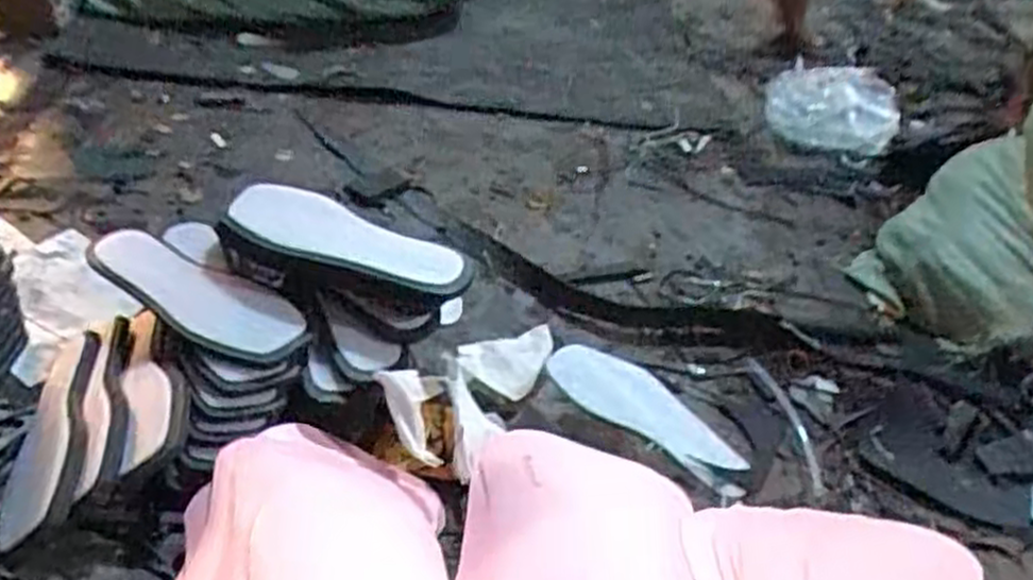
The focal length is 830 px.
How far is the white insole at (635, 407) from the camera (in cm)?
87.7
